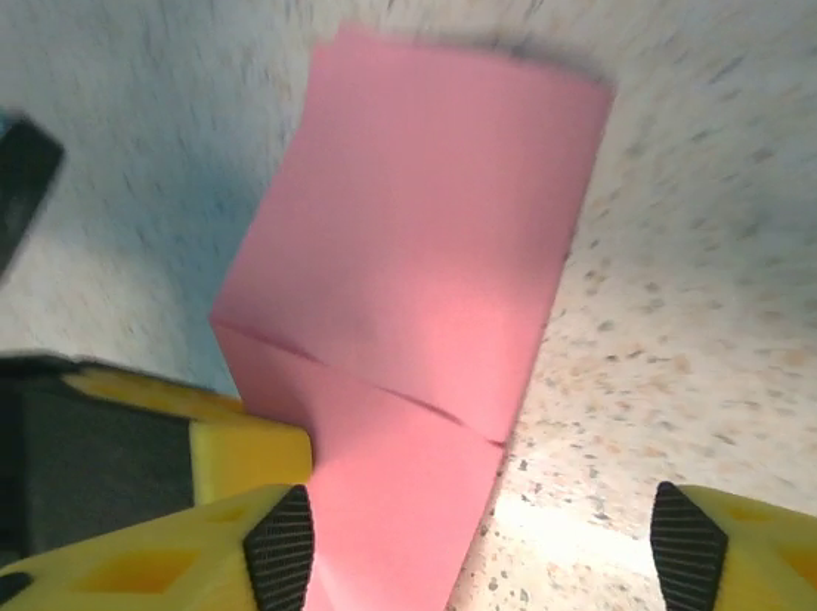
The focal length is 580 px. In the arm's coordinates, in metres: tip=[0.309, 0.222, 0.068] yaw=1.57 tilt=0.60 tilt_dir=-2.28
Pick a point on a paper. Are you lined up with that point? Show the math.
Paper: at (378, 316)
Going straight down, the gripper lands at: (595, 413)
Offset right in the picture ≈ -0.063 m
Offset up in the picture ≈ 0.023 m
Picture right, in the arm's axes = (cos(yaw), sin(yaw)) = (cos(1.57), sin(1.57)) = (0.001, 1.000)
Picture up, in the arm's axes = (-sin(yaw), cos(yaw)) = (-1.000, 0.001)
Move = offset right × picture right + offset up × picture up = -0.063 × (0.001, 1.000) + 0.023 × (-1.000, 0.001) = (-0.023, -0.063) m
Goal = tip + move = (0.309, 0.222) + (-0.023, -0.063) = (0.286, 0.159) m
Length of the move = √((-0.023)² + (-0.063)²) = 0.067 m
Lined up (within 0.02 m)? 0.067 ≥ 0.02, so no
